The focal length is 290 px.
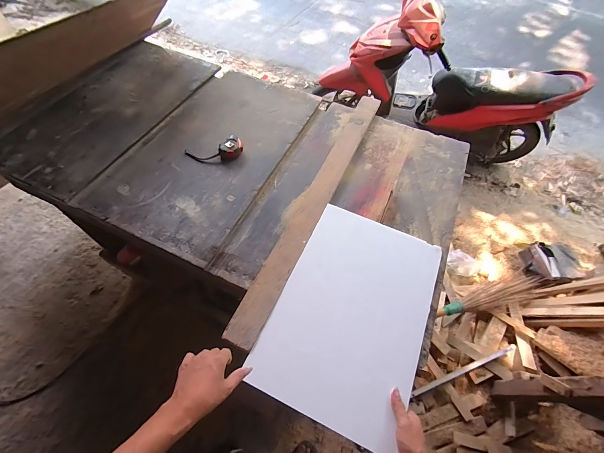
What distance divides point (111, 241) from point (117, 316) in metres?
0.47

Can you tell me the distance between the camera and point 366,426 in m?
0.58

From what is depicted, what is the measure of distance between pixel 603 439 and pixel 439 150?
4.901 ft

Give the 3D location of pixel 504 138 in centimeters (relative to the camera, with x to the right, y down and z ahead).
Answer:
(154.4, -66.9, 218.8)

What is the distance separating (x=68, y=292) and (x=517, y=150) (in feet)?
10.80

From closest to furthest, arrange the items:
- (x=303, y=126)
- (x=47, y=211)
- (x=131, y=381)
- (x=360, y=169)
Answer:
(x=360, y=169), (x=303, y=126), (x=131, y=381), (x=47, y=211)

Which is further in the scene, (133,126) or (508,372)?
(508,372)

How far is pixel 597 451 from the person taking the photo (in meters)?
1.26

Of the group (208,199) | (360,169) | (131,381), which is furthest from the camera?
(131,381)

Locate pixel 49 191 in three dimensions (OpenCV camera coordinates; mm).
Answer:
(-735, -101, 836)

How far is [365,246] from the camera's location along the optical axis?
29.89 inches

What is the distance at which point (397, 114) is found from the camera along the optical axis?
90.14 inches

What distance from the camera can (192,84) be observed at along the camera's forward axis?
1.16 m

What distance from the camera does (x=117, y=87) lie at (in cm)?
112.1

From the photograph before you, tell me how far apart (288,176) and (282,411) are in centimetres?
104.5

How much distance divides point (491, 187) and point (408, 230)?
1.94m

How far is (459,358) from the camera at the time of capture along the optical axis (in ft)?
4.73

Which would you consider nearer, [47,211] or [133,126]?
[133,126]

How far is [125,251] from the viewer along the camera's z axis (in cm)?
133.6

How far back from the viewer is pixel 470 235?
75.52 inches

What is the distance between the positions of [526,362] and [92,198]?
6.340 ft

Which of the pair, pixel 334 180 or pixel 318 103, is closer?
pixel 334 180

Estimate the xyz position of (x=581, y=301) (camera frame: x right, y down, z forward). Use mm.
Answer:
(1384, 371, 1421)
